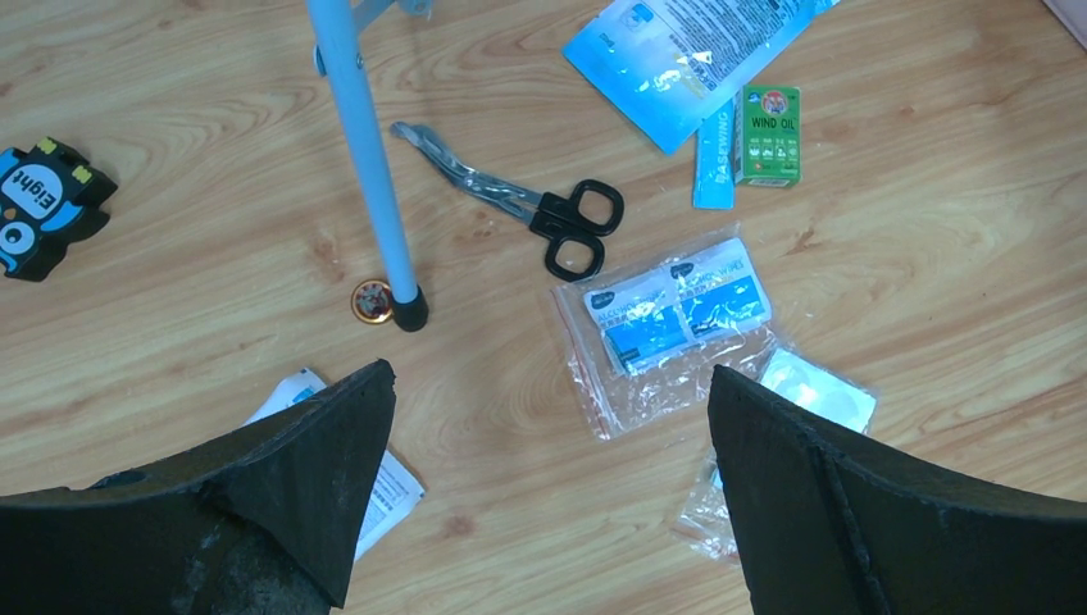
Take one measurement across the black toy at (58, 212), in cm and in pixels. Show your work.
True size ~ 6.6 cm
Edge pixels: (58, 141), (58, 263)
Apparent size = 263 - 141 = 122 px
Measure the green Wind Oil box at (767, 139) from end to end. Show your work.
True size ~ 5.9 cm
Edge pixels: (767, 86), (767, 186)
Apparent size = 186 - 86 = 100 px
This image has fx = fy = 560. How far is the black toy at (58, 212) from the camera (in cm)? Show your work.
Distance = focal length * true size / apparent size = 560 * 6.6 / 122 = 30.3 cm
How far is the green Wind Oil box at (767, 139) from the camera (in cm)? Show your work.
Distance = focal length * true size / apparent size = 560 * 5.9 / 100 = 33.0 cm
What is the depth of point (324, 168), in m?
0.324
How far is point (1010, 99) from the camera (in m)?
0.352
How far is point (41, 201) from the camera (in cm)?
29.3
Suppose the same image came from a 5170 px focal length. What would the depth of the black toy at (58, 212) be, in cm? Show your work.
Distance = focal length * true size / apparent size = 5170 * 6.6 / 122 = 279.7 cm
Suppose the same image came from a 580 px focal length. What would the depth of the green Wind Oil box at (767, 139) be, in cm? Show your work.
Distance = focal length * true size / apparent size = 580 * 5.9 / 100 = 34.2 cm
